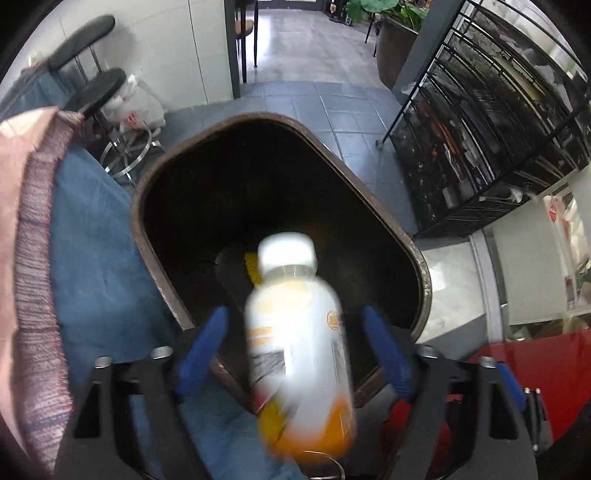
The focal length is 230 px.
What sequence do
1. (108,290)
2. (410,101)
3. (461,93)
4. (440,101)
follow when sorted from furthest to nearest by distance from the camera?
(410,101)
(440,101)
(461,93)
(108,290)

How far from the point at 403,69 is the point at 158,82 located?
4.262 feet

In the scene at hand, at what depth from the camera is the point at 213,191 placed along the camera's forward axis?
294 mm

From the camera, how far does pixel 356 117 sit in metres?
0.964

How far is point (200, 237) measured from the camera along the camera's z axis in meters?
0.359

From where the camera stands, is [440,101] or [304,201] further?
[440,101]

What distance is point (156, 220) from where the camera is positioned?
0.687 ft

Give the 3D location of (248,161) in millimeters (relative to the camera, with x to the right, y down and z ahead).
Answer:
(-64, -115, 280)

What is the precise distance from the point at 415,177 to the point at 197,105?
3.540 ft

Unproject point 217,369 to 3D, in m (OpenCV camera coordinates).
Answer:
(-0.061, 0.094, 0.149)

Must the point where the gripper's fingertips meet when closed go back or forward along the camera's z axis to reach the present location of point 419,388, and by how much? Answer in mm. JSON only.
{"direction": "back", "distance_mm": 72}

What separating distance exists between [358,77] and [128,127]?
1.600 metres

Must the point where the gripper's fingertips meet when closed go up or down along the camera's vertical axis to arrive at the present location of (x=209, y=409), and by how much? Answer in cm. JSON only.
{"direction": "down", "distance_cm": 15.0}

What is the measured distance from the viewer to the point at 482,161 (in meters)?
0.417

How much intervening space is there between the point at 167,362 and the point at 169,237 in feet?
0.724

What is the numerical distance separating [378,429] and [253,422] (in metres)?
0.661

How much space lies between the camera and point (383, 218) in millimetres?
206

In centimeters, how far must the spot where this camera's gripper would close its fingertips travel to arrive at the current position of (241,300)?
35.5

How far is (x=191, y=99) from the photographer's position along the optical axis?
865 millimetres

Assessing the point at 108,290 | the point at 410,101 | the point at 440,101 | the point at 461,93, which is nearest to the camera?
the point at 108,290

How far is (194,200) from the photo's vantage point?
10.84 inches

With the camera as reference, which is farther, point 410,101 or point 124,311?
point 410,101

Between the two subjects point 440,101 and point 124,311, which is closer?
point 124,311

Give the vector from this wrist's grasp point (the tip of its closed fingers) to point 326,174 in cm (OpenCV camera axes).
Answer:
(3.2, -11.3, 10.2)

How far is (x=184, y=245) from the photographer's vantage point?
0.314 meters

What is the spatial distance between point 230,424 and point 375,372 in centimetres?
17.3

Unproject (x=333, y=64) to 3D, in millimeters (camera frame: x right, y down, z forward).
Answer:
(302, -1503, 1391)
